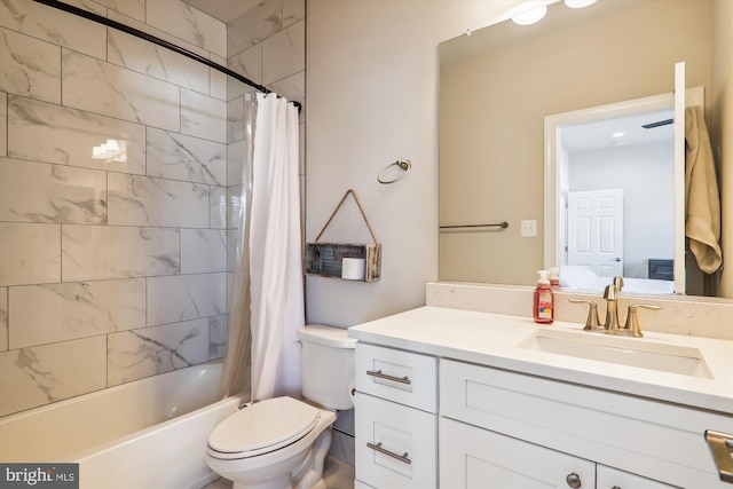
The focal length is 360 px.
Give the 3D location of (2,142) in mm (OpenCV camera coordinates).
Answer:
(-1628, -456, 1591)

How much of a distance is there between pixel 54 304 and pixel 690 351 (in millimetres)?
2505

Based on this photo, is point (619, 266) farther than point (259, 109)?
No

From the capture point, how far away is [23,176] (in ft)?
5.41

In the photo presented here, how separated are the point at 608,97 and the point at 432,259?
2.79 ft

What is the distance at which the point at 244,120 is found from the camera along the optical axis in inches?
71.1

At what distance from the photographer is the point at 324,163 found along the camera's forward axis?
193 cm

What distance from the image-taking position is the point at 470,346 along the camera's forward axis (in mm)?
945

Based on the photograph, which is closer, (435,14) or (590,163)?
(590,163)

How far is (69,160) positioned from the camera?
5.84 feet

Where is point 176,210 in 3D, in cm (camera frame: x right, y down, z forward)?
(-118, -21, 221)

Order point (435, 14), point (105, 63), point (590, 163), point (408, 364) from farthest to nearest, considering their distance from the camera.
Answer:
point (105, 63), point (435, 14), point (590, 163), point (408, 364)

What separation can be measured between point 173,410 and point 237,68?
7.32 ft

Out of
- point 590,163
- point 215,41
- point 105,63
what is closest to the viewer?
point 590,163

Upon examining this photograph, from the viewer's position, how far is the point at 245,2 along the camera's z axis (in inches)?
89.0

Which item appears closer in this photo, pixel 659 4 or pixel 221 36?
pixel 659 4

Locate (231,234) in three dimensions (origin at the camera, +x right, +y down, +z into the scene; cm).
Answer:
(-94, -7, 248)

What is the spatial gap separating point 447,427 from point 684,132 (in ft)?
3.73

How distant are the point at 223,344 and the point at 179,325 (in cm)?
33

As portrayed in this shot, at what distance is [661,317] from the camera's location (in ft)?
3.59

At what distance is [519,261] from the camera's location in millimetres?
1385

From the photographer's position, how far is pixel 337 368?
1.56 m

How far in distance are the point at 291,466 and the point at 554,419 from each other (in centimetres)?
101
